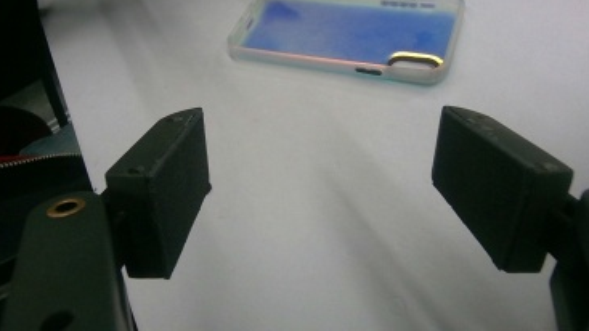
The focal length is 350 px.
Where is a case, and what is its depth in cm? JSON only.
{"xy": [350, 29], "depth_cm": 23.6}
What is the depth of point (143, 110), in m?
0.237
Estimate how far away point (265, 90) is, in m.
0.222
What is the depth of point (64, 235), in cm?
6.1
